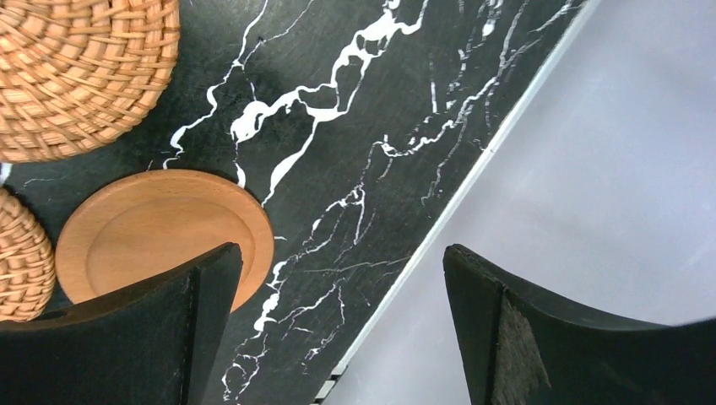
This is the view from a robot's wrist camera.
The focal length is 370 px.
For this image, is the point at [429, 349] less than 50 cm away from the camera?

Yep.

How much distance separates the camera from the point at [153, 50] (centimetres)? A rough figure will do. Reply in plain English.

I'd estimate 13 cm.

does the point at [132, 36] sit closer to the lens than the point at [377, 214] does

Yep.

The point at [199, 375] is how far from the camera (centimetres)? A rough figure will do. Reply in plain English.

It's roughly 11 cm from the lens.

